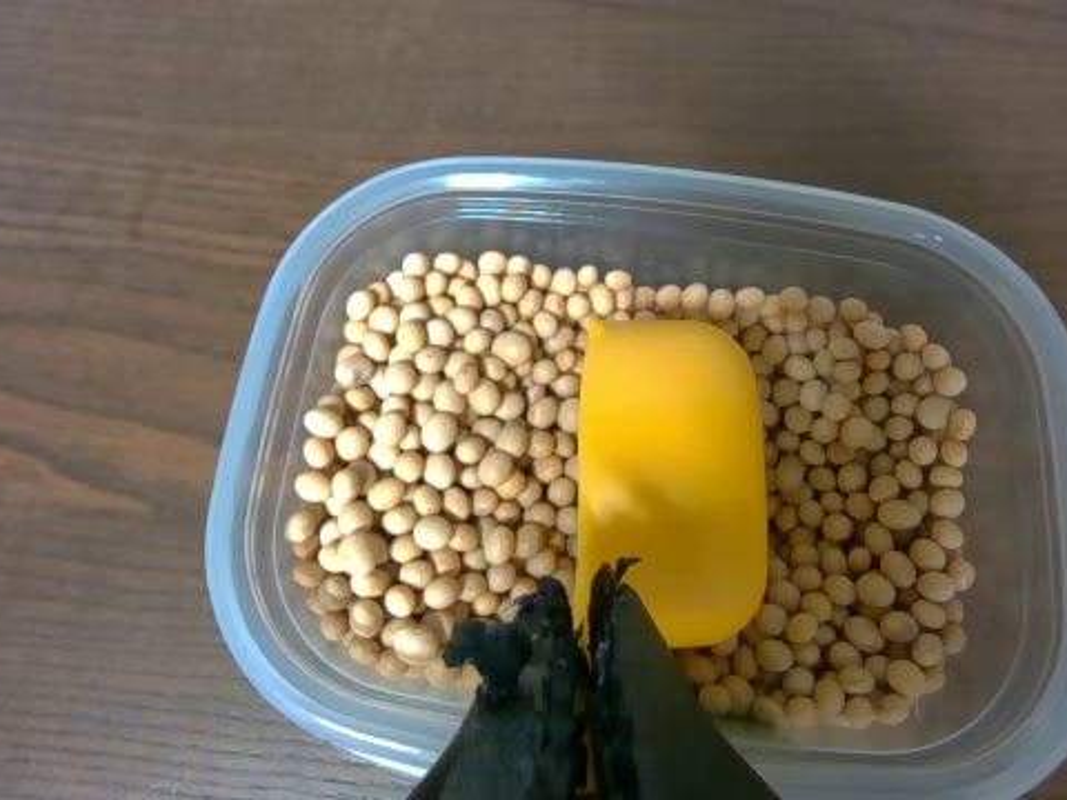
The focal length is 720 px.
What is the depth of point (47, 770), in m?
0.18
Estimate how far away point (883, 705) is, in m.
0.14
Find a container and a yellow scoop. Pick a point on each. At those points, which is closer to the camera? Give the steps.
Container: pixel (681, 225), depth ≈ 15.7 cm
Yellow scoop: pixel (670, 412), depth ≈ 13.0 cm
Compare the depths: 13.0 < 15.7
Closer to the camera: yellow scoop
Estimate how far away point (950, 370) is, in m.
0.16
